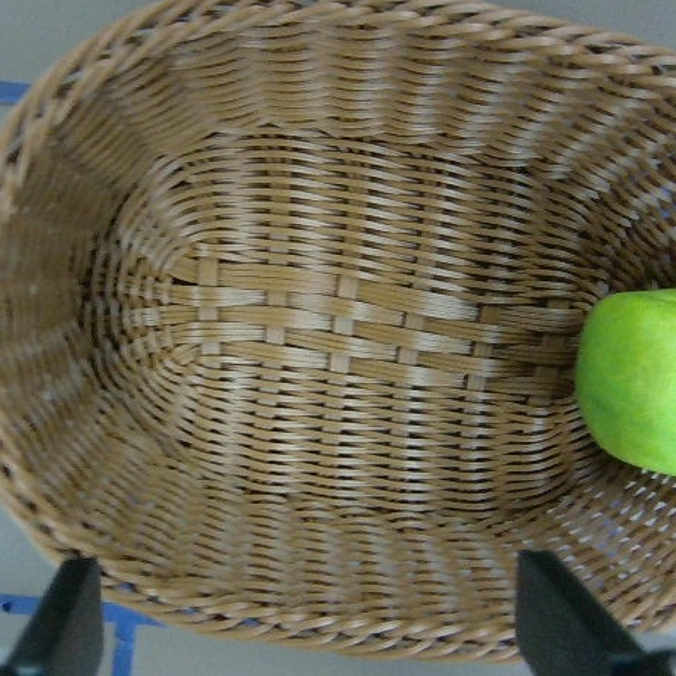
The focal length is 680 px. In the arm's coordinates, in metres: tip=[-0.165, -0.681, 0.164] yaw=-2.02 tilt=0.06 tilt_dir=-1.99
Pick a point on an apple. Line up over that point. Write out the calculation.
Apple: pixel (648, 374)
Going straight down, the gripper lands at: (260, 420)
Gap right in the picture: about 0.142 m
Gap up in the picture: about 0.027 m
Picture right, in the arm's axes = (cos(yaw), sin(yaw)) = (cos(-2.02), sin(-2.02)) = (-0.434, -0.901)
Picture up, in the arm's axes = (-sin(yaw), cos(yaw)) = (0.901, -0.434)
Move = gap right * picture right + gap up * picture up = 0.142 * (-0.434, -0.901) + 0.027 * (0.901, -0.434) = (-0.037, -0.140) m
Goal = tip + move = (-0.165, -0.681) + (-0.037, -0.140) = (-0.202, -0.821) m
Distance to move = sqrt((-0.037)^2 + (-0.140)^2) = 0.145 m
Lined up already (within 0.02 m)? 0.145 >= 0.02, so no
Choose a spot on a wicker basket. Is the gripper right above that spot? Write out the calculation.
Wicker basket: pixel (295, 234)
Going straight down, the gripper lands at: (260, 420)
Gap right in the picture: about 0.017 m
Gap up in the picture: about 0.084 m
Picture right, in the arm's axes = (cos(yaw), sin(yaw)) = (cos(-2.02), sin(-2.02)) = (-0.434, -0.901)
Picture up, in the arm's axes = (-sin(yaw), cos(yaw)) = (0.901, -0.434)
Move = gap right * picture right + gap up * picture up = 0.017 * (-0.434, -0.901) + 0.084 * (0.901, -0.434) = (0.068, -0.052) m
Goal = tip + move = (-0.165, -0.681) + (0.068, -0.052) = (-0.097, -0.733) m
Distance to move = sqrt(0.068^2 + (-0.052)^2) = 0.086 m
Lined up (within 0.02 m)? 0.086 >= 0.02, so no
